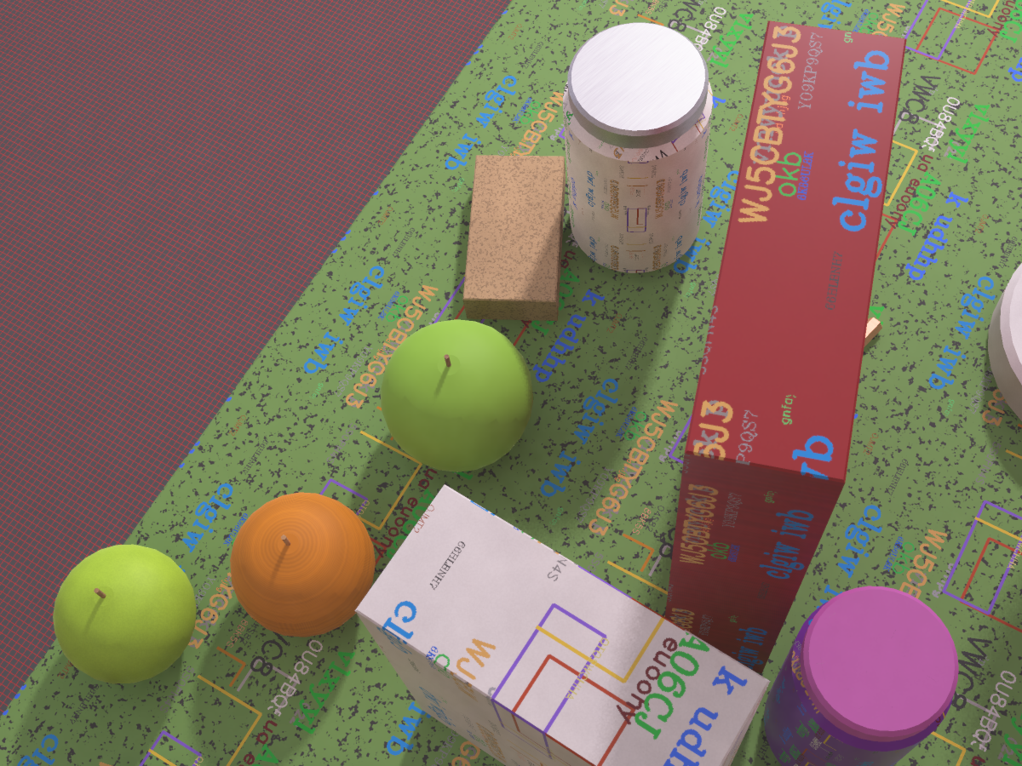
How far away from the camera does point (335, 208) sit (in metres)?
1.925

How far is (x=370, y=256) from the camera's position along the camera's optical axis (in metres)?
0.814

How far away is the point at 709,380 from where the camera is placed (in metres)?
0.453

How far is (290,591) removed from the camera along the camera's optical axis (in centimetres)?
66.0

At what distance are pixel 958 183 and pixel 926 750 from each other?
34.4 cm

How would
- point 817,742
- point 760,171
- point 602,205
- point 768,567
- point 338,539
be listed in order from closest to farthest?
point 760,171 < point 768,567 < point 817,742 < point 338,539 < point 602,205

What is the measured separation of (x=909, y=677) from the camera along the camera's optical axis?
1.769 feet

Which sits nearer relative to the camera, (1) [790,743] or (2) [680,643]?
(2) [680,643]

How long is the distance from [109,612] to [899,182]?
0.522 metres

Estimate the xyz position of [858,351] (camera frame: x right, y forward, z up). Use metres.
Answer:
(0.120, 0.453, 0.011)

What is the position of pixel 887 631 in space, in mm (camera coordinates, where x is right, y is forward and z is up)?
(156, 548, -103)

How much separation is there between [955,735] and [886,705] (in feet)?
0.523

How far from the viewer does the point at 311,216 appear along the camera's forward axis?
192.2cm

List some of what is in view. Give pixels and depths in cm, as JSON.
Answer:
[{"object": "jar", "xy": [636, 145], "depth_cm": 67.7}]

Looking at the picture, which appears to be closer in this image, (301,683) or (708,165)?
(301,683)

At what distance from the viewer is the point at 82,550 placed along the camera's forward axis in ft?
5.669

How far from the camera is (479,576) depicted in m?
0.518

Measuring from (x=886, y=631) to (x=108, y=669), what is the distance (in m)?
0.381
